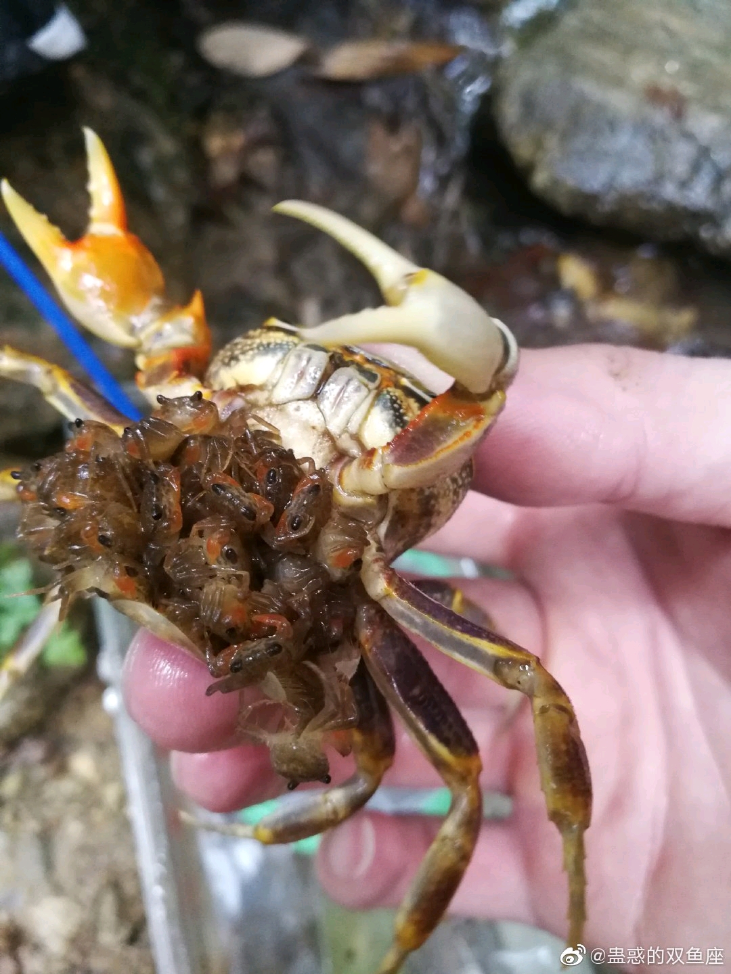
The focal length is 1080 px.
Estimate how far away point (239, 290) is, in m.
0.34
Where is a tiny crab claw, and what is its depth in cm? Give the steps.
Location: (414, 309)
Edges: (274, 210), (512, 377)
Span in pixels = √((512 - 274)² + (377 - 210)²) = 291 px
Physical span ≈ 3.4 cm
Distance = focal length × physical span / span in pixels = 1080 × 3.4 / 291 = 12.6 cm
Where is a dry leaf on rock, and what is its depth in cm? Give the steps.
Location: (382, 59)
Edges: (316, 68), (462, 49)
Span in pixels = √((462 - 316)² + (68 - 49)²) = 147 px
Physical span ≈ 4.9 cm
Distance = focal length × physical span / span in pixels = 1080 × 4.9 / 147 = 36.0 cm
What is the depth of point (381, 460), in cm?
14.1
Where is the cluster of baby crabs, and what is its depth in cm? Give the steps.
Location: (214, 559)
Edges: (74, 422), (355, 711)
Span in pixels = √((355 - 74)² + (711 - 422)²) = 403 px
Physical span ≈ 5.2 cm
Distance = focal length × physical span / span in pixels = 1080 × 5.2 / 403 = 13.9 cm
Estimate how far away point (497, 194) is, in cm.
35.8
